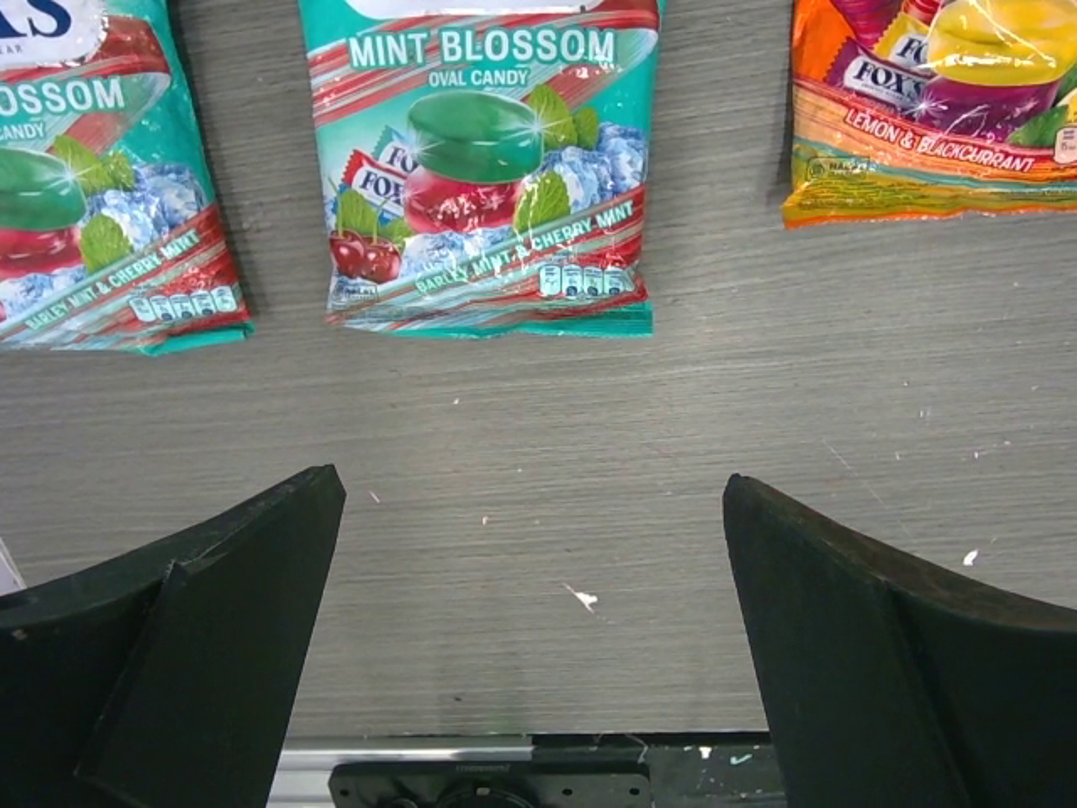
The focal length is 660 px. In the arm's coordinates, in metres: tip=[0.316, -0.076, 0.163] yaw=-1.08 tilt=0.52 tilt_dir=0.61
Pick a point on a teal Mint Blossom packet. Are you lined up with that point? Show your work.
Teal Mint Blossom packet: at (480, 169)
Where the gripper would land: (554, 337)
Offset right in the picture ≈ -0.028 m
Offset up in the picture ≈ 0.064 m
Picture right, in the arm's axes = (cos(yaw), sin(yaw)) = (cos(-1.08), sin(-1.08)) = (0.471, -0.882)
Picture up, in the arm's axes = (-sin(yaw), cos(yaw)) = (0.882, 0.471)
Move = offset right × picture right + offset up × picture up = -0.028 × (0.471, -0.882) + 0.064 × (0.882, 0.471) = (0.043, 0.055) m
Target = tip + move = (0.316, -0.076) + (0.043, 0.055) = (0.359, -0.021) m
Length of the move = √(0.043² + 0.055²) = 0.070 m
Lined up (within 0.02 m)? 0.070 ≥ 0.02, so no
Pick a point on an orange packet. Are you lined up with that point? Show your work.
Orange packet: at (933, 103)
Where the gripper would land: (554, 337)
Offset right in the picture ≈ 0.129 m
Offset up in the picture ≈ 0.088 m
Picture right, in the arm's axes = (cos(yaw), sin(yaw)) = (cos(-1.08), sin(-1.08)) = (0.471, -0.882)
Picture up, in the arm's axes = (-sin(yaw), cos(yaw)) = (0.882, 0.471)
Move = offset right × picture right + offset up × picture up = 0.129 × (0.471, -0.882) + 0.088 × (0.882, 0.471) = (0.138, -0.072) m
Target = tip + move = (0.316, -0.076) + (0.138, -0.072) = (0.454, -0.148) m
Length of the move = √(0.138² + (-0.072)²) = 0.156 m
Lined up (within 0.02 m)? 0.156 ≥ 0.02, so no
